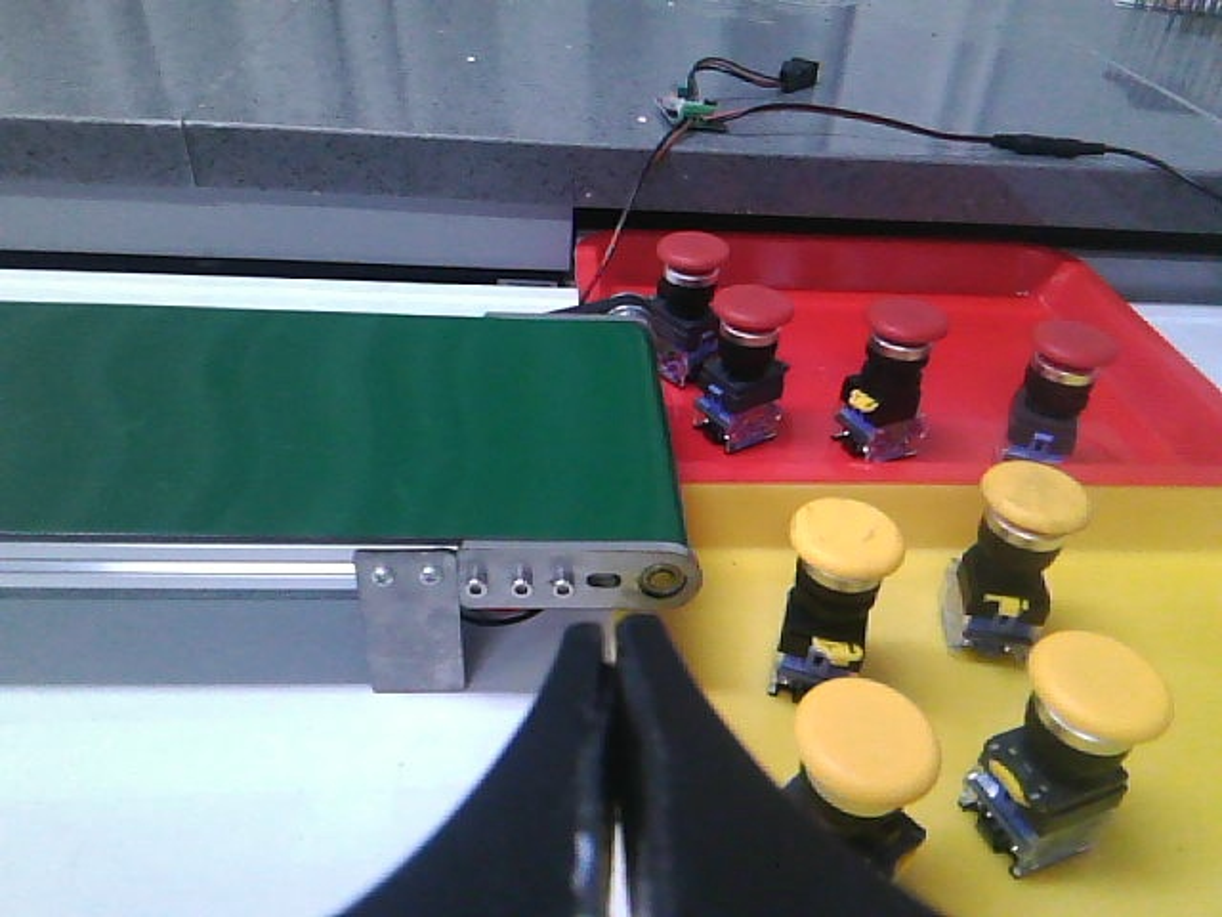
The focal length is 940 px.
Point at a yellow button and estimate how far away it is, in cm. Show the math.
Location: (867, 746)
Edges: (845, 679), (888, 810)
Apparent size = √((888 − 845)² + (810 − 679)²) = 138 px
Actual size ≈ 3.6 cm
Distance = focal length × actual size ÷ apparent size = 940 × 3.6 ÷ 138 = 24.5 cm
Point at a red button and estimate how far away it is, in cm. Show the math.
Location: (757, 310)
Edges: (715, 309), (793, 309)
Apparent size = 793 − 715 = 78 px
Actual size ≈ 3.6 cm
Distance = focal length × actual size ÷ apparent size = 940 × 3.6 ÷ 78 = 43.4 cm
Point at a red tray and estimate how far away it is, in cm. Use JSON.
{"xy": [1152, 421], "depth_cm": 50.5}
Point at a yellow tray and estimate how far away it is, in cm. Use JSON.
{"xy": [1135, 577], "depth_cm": 41.2}
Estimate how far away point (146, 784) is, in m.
0.309
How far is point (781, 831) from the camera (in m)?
0.070
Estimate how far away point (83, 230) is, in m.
0.582
